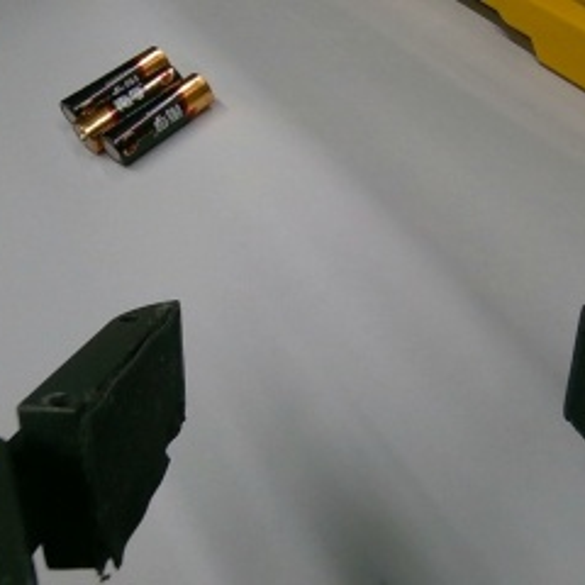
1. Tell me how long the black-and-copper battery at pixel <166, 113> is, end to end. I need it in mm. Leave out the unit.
50
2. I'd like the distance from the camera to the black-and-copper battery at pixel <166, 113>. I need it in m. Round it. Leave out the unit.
0.22
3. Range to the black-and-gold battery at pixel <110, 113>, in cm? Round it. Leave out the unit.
21
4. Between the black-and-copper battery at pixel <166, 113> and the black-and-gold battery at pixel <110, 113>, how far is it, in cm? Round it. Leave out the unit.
2
